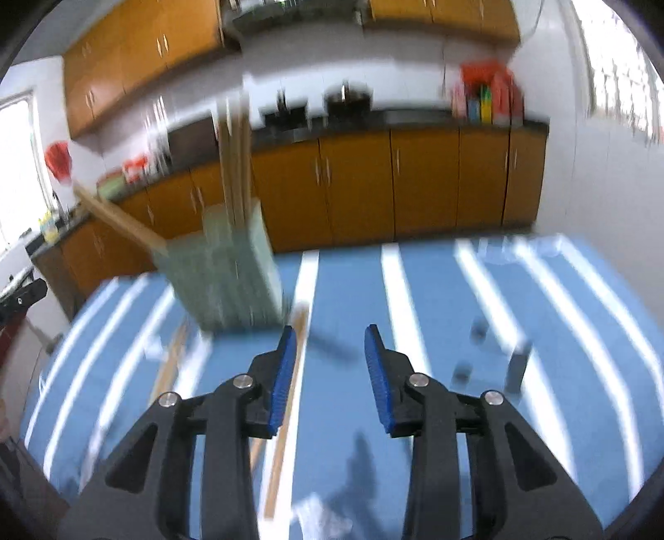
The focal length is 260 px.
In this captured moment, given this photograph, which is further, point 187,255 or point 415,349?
point 415,349

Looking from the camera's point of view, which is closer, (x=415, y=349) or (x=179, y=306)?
(x=415, y=349)

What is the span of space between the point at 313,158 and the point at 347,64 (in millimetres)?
878

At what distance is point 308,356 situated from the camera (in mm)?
274

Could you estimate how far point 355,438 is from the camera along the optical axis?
19.1cm

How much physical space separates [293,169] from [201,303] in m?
1.151

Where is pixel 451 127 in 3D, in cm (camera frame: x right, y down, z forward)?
(66.3, -78.9, 113.3)

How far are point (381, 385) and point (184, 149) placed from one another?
2.128m

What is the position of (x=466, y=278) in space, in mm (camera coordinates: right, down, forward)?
(201, 12, 341)

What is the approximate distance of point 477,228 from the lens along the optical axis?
4.899ft

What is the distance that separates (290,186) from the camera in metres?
1.331

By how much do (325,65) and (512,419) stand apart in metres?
1.966

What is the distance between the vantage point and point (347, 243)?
1558 millimetres

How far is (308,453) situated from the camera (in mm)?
182

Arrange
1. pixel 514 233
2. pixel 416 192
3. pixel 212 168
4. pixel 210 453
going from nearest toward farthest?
pixel 210 453, pixel 212 168, pixel 416 192, pixel 514 233

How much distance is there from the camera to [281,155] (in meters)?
1.230

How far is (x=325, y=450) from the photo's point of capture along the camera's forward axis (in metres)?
0.184
